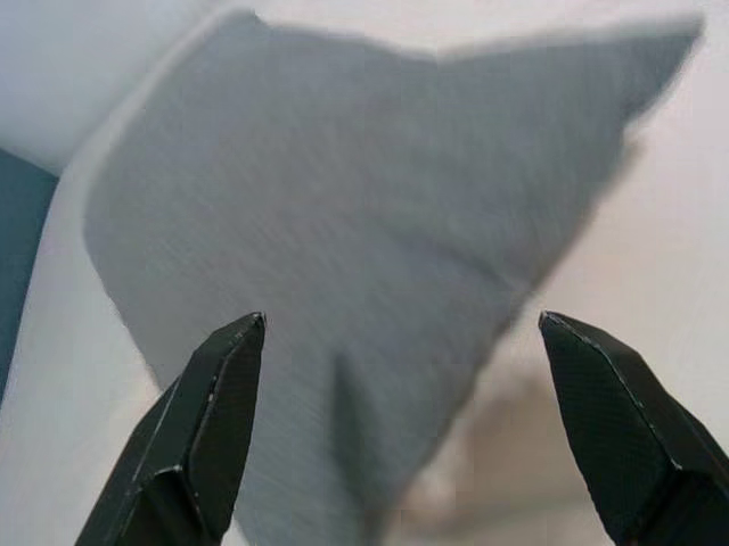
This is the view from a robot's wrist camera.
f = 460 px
[request] From this vantage point, how far off is the spot at pixel (35, 183)? Report lengths in centimetres.
[reply] Roughly 87.8 cm.
[request] which of the spot at pixel (652, 406) and the spot at pixel (154, 54) does the camera see from farther away
[reply] The spot at pixel (154, 54) is further away.
[request] Is it the case that the spot at pixel (447, 476) lies farther from the camera than the spot at pixel (596, 465)? Answer yes or no.
[reply] yes
